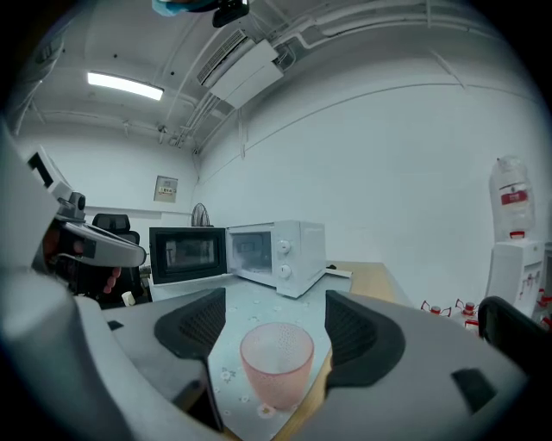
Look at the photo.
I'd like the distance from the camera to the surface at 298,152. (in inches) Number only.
45.1

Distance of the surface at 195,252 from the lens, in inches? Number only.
20.9

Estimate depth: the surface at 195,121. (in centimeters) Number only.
177.3

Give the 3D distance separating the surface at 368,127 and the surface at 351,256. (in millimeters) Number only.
1020

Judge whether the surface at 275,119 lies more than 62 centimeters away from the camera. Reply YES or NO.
YES

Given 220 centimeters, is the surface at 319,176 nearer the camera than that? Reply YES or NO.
YES

